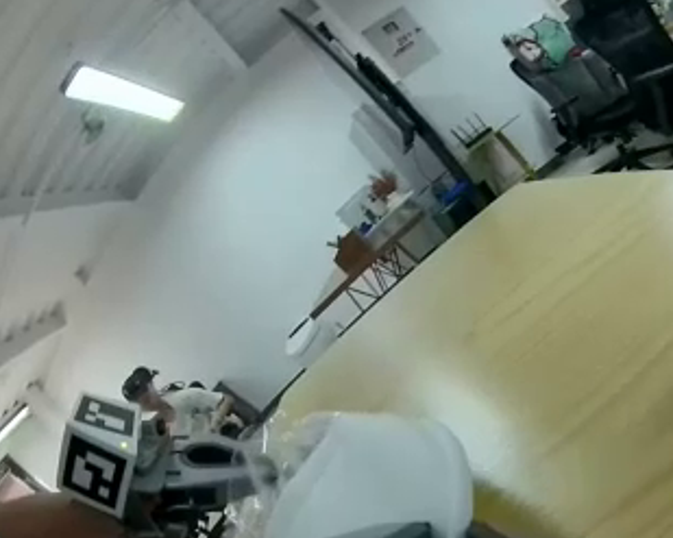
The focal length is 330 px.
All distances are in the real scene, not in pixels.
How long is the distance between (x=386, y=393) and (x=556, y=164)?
364.3 cm

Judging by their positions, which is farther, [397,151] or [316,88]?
[316,88]

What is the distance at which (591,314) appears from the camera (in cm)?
16.2

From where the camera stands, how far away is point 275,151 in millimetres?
3417

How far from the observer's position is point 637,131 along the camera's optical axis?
1.540 metres

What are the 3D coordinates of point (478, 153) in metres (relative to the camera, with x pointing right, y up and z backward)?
(1.254, 1.152, -2.971)

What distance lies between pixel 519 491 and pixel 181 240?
3.958 metres

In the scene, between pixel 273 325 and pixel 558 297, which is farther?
pixel 273 325

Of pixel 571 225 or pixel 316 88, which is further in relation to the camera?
pixel 316 88

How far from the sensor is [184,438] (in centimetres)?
32.3

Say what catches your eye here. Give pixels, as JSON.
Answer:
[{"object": "shoe", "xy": [360, 484]}]

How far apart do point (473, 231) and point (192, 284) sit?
11.972 feet

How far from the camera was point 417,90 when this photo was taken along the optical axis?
3042 mm

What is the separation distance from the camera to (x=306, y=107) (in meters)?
3.332

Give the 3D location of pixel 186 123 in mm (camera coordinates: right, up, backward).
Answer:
(-1569, 1505, -3500)

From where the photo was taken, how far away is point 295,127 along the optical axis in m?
3.365

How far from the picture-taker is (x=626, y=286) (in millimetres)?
155

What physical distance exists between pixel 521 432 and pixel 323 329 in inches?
132.91
